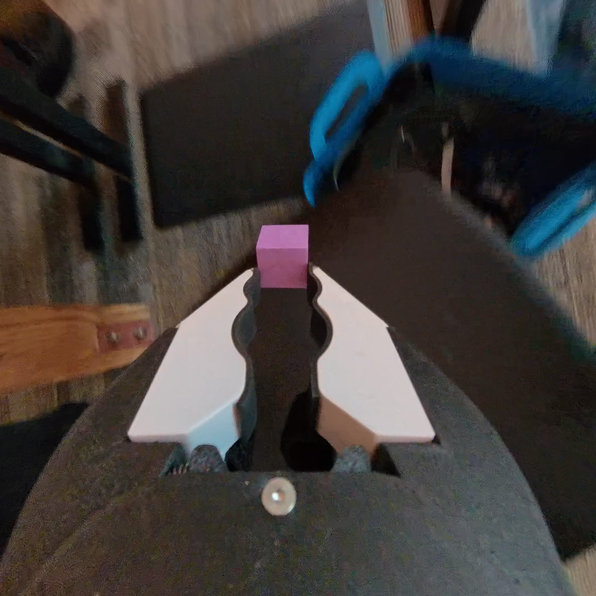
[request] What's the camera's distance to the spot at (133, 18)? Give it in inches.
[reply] 38.2 in.
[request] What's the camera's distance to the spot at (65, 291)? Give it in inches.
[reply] 41.7 in.
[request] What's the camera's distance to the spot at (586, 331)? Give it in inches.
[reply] 27.2 in.
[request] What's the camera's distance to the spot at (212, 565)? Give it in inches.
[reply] 1.6 in.
